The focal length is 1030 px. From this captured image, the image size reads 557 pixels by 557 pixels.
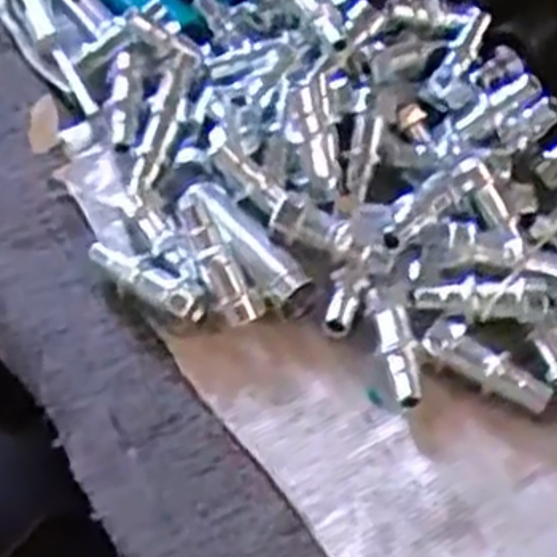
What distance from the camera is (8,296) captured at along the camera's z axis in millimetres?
433

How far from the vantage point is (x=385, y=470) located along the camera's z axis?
1.268ft

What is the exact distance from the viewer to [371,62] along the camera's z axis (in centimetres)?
49.1

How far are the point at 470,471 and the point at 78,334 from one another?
163 mm

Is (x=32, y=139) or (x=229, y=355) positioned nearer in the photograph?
(x=229, y=355)

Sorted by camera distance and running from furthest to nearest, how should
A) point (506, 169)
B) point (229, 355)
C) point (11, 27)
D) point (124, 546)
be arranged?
point (11, 27), point (506, 169), point (229, 355), point (124, 546)

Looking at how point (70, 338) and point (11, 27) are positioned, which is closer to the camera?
point (70, 338)

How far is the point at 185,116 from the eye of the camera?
1.530 feet

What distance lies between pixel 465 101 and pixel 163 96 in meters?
0.142

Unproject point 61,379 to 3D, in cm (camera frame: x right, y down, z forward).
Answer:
(-8.5, 3.9, 41.2)

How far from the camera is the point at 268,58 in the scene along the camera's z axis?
1.597 ft

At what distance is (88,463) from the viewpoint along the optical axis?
394mm

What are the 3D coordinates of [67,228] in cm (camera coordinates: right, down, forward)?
(-9.1, -2.2, 44.9)

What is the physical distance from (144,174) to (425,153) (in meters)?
0.128

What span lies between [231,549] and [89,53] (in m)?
0.261

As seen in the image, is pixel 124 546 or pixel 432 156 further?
pixel 432 156

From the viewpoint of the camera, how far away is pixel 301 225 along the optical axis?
1.381ft

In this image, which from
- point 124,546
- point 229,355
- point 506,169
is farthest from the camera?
point 506,169

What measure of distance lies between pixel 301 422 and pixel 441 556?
0.236 ft

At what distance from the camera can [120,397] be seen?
15.73 inches

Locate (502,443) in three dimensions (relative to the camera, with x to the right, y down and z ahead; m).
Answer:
(0.086, 0.063, 0.399)

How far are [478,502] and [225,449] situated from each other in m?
0.095

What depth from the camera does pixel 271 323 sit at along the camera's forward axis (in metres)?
0.421
